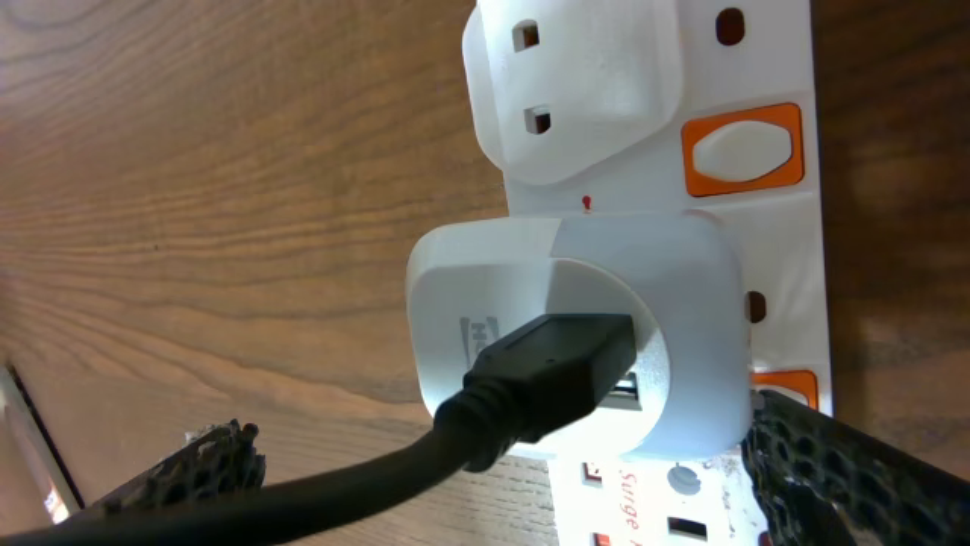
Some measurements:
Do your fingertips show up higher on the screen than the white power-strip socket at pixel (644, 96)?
No.
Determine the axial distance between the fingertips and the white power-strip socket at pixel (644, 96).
31 mm from the fingertips.
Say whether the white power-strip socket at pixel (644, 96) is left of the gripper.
No
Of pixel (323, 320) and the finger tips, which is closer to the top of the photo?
Pixel (323, 320) is closer to the top edge than the finger tips.
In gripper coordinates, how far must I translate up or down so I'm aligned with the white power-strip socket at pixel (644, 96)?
You'd move 62 mm up.
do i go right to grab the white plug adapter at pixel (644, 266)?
Yes
